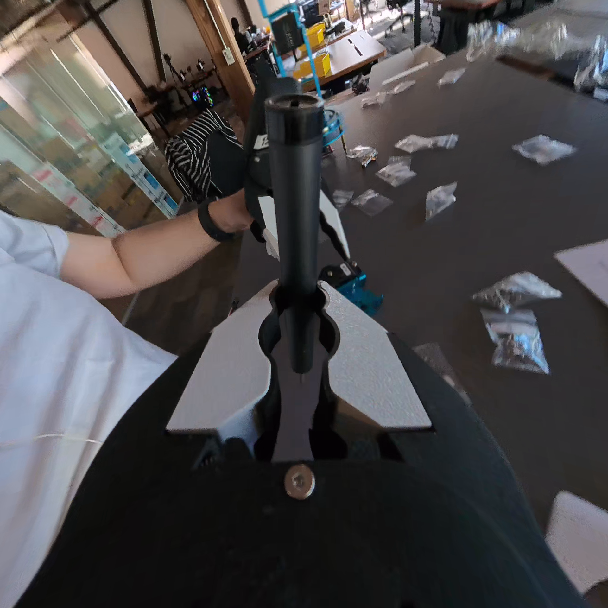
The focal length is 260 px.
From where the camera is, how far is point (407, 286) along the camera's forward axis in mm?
298

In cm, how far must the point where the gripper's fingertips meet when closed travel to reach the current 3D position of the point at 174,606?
13.1

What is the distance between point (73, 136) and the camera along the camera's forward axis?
8.166ft

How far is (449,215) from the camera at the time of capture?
33.8cm

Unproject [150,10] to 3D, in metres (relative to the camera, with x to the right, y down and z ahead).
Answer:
(-2.997, -5.725, 4.972)

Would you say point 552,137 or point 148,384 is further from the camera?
point 552,137

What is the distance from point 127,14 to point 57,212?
19.021 feet

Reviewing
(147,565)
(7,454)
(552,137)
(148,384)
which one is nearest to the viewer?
(147,565)

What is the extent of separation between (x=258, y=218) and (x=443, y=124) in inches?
17.27

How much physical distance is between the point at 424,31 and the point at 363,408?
233.93 inches

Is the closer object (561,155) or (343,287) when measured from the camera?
(343,287)

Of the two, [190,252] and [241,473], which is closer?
[241,473]

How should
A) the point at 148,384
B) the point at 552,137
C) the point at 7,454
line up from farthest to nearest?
the point at 552,137 → the point at 148,384 → the point at 7,454

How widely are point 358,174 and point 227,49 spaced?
3505 millimetres

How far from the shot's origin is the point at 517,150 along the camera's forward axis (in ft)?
1.196

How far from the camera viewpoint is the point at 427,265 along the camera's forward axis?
11.96 inches

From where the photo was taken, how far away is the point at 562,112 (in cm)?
37.9

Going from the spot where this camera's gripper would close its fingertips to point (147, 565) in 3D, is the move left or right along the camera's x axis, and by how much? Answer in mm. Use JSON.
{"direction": "left", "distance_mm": 23}

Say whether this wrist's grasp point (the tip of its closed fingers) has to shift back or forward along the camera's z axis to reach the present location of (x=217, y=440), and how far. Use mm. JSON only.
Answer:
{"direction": "back", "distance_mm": 91}

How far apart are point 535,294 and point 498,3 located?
289.4cm

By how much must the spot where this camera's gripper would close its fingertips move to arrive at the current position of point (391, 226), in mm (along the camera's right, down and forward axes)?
(127, -97, 213)

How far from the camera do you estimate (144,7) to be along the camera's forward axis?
495.3 centimetres

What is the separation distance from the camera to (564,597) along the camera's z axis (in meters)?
0.040

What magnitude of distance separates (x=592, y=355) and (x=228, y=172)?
2.155 metres

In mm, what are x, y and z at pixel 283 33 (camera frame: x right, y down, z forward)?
(-32, -432, 408)

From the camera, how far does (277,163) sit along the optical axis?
0.274 ft

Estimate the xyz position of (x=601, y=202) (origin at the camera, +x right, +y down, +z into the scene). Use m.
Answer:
(0.317, -0.109, 0.272)
